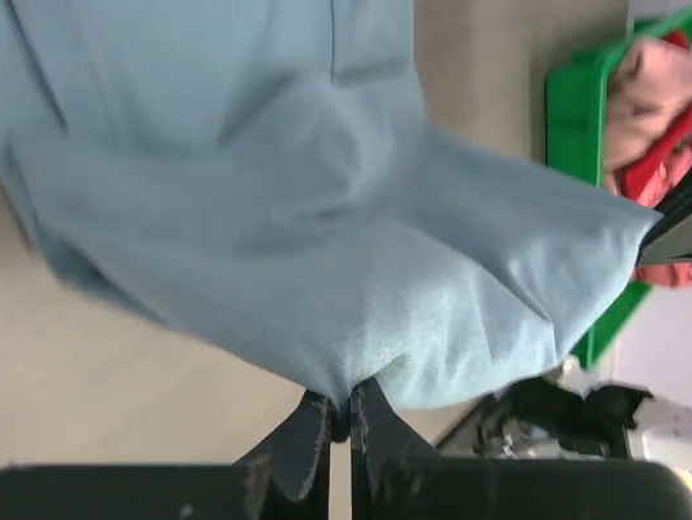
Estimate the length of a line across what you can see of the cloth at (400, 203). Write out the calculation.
True size ≈ 29.3 cm
Endpoints: (13, 203), (632, 203)
Size in the image = 632 - 13 = 619 px
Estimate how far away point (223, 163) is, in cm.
27.2
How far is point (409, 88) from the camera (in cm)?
35.2
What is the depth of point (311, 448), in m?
0.09
